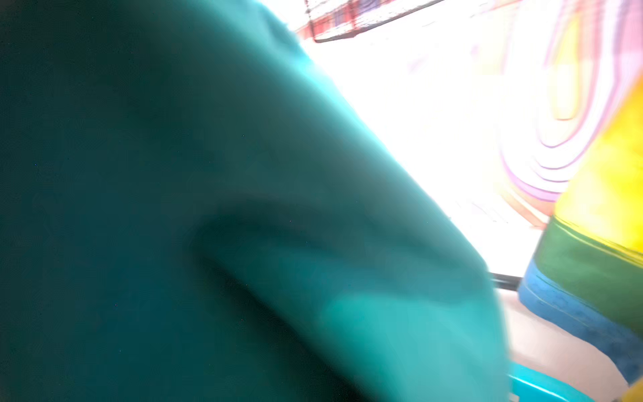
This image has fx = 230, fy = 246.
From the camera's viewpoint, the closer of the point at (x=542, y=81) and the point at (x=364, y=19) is the point at (x=542, y=81).
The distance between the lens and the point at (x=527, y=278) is 21.5 centimetres.
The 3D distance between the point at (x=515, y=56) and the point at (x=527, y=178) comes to 20.2 centimetres.
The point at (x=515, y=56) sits 36.9 centimetres from the camera.
